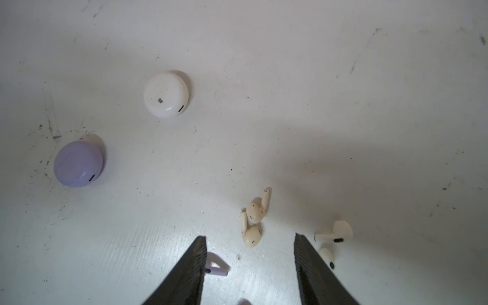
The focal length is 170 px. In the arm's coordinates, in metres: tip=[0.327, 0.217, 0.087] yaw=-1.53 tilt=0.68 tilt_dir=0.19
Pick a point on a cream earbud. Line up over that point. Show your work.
Cream earbud: pixel (251, 235)
Where the gripper would land: (257, 222)
Offset right in the picture ≈ -0.005 m
Offset up in the picture ≈ -0.012 m
Picture right, in the arm's axes = (cos(yaw), sin(yaw)) = (cos(-1.53), sin(-1.53)) = (0.041, -0.999)
Picture up, in the arm's axes = (-sin(yaw), cos(yaw)) = (0.999, 0.041)
Move = offset right × picture right + offset up × picture up = -0.005 × (0.041, -0.999) + (-0.012) × (0.999, 0.041) = (-0.012, 0.005) m
Target = tip + move = (0.327, 0.217) + (-0.012, 0.005) = (0.315, 0.222) m
Distance to move = √((-0.012)² + 0.005²) = 0.013 m
Already lined up (within 0.02 m)? 0.013 < 0.02, so yes
